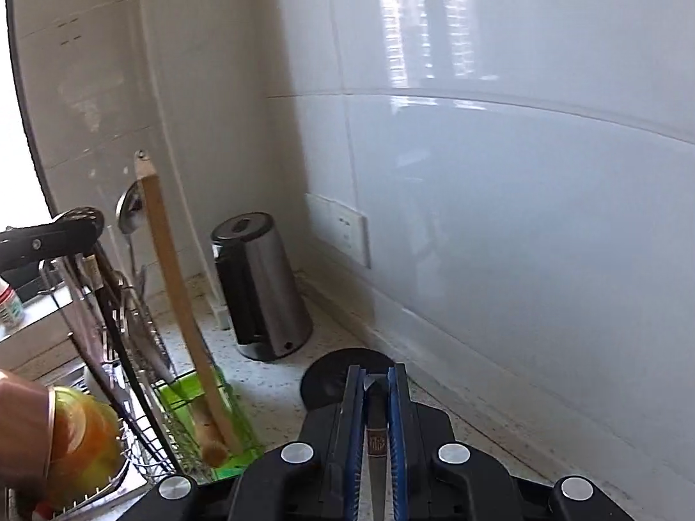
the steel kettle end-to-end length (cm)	26.8
